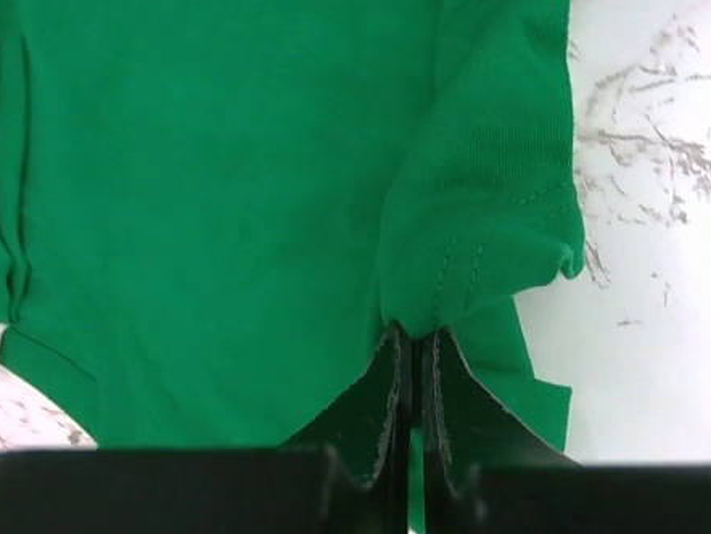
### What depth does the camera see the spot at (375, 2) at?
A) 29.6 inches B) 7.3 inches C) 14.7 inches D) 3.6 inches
B)

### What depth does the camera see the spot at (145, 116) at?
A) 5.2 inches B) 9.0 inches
B)

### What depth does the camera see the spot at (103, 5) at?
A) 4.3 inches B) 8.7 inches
B)

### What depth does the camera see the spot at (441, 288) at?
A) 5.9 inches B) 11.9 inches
A)

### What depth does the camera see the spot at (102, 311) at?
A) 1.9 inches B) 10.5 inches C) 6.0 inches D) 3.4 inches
B)

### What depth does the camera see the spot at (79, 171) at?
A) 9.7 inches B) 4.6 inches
A)

